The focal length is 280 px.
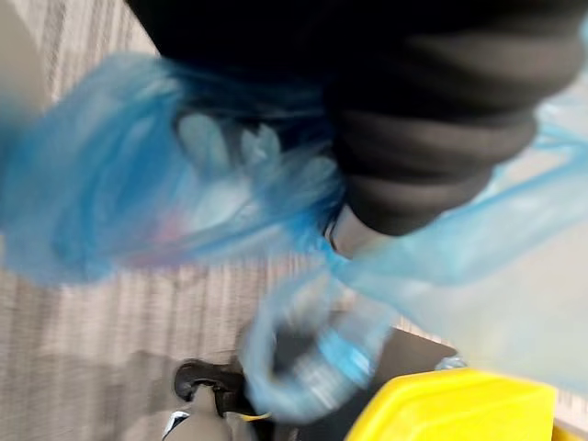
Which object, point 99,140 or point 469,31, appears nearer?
point 469,31

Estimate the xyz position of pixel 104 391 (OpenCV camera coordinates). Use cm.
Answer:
(-37.3, 30.9, 52.4)

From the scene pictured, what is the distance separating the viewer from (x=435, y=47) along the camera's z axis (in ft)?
0.136

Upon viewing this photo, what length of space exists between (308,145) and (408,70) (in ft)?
0.145

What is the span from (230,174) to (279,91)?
0.096 feet

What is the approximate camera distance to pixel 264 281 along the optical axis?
644mm

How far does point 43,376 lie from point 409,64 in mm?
714

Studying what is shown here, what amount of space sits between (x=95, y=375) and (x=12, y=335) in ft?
0.496

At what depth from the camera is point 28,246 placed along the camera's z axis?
0.408 ft

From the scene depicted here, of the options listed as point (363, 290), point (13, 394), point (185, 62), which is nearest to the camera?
point (185, 62)

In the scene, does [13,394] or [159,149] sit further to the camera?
[13,394]

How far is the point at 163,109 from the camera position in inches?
3.03

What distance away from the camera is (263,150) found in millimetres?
86

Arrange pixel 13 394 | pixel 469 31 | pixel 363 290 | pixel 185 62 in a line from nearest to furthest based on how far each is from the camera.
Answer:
pixel 469 31, pixel 185 62, pixel 363 290, pixel 13 394

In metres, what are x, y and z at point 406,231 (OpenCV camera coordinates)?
(0.029, 0.001, 0.075)

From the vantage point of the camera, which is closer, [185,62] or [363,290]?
[185,62]

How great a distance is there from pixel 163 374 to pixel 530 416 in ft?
1.939

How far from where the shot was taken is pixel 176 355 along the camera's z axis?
567 mm

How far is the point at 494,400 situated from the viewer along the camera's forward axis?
26.3cm

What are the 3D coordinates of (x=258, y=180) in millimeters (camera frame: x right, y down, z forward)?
(-14, -16, 90)

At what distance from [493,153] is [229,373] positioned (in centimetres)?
63.5

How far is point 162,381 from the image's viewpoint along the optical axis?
557 mm

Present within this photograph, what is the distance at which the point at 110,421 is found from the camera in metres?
0.526
